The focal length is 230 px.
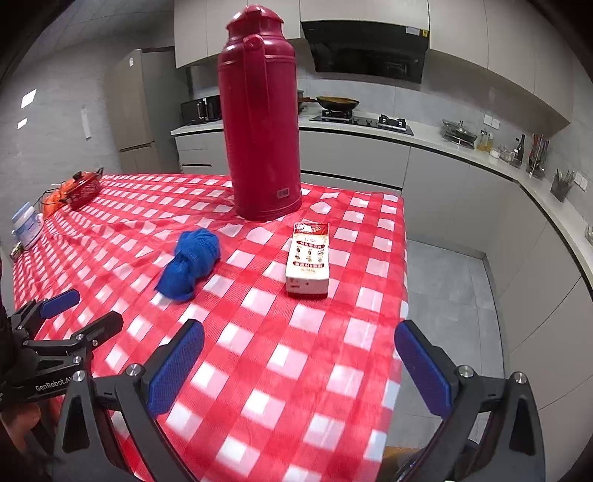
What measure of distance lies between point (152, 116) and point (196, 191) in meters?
1.938

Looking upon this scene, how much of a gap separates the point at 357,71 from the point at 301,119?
2.238 ft

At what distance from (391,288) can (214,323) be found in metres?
0.224

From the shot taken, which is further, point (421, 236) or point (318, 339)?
point (421, 236)

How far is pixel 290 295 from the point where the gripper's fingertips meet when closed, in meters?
0.144

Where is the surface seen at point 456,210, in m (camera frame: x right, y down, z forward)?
(1.144, -0.326, 1.339)

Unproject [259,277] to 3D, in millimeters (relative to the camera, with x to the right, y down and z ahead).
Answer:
(-52, 29, 297)

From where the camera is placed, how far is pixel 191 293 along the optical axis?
266 mm

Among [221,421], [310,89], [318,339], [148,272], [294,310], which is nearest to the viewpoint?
[221,421]

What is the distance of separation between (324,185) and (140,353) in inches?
63.84

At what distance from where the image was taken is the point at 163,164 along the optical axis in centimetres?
188.3

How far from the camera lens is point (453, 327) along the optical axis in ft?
3.590

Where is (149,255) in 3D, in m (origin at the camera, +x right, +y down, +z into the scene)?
(-0.257, 0.000, 0.333)

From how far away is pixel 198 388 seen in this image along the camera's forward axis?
0.186m

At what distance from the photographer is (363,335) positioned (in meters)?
0.229

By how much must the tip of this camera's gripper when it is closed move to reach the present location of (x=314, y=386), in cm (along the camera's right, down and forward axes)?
(1.4, 8.9, 6.1)

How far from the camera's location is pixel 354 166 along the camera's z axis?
1.454m

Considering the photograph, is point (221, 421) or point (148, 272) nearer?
point (221, 421)

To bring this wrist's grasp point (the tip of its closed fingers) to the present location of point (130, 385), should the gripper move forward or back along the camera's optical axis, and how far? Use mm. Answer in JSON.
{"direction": "back", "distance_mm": 76}

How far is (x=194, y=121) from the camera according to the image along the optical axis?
1.746m

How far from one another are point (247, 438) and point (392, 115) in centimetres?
209.5

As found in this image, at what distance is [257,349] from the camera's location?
22.2 cm

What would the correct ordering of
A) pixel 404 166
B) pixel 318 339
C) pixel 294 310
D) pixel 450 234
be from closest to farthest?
pixel 318 339
pixel 294 310
pixel 404 166
pixel 450 234

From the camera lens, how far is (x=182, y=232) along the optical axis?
35.0 cm

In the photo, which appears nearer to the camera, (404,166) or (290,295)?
(290,295)

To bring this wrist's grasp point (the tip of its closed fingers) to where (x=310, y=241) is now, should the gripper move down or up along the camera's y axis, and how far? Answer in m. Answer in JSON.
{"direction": "up", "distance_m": 0.055}

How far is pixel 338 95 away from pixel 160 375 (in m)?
2.106
